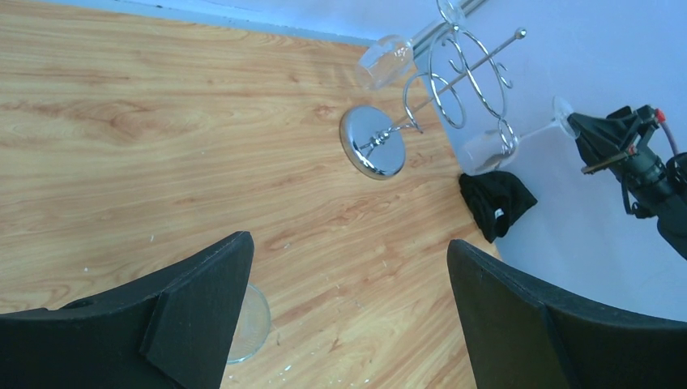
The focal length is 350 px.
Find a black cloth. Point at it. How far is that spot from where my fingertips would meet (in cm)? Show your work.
Where the fingertips would meet: pixel (348, 241), depth ≈ 14.9 cm
Black cloth: pixel (494, 190), depth ≈ 76.0 cm
Forward = object depth − fingertip depth = 76.0 − 14.9 = 61.1 cm
Right of the fingertips ≈ 31.6 cm
Down from the fingertips ≈ -3.4 cm
Distance = √(forward² + right² + down²) = √(61.1² + 31.6² + (-3.4)²) = 68.9 cm
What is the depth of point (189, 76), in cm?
47.1
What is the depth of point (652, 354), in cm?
4.9
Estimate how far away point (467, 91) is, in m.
0.86
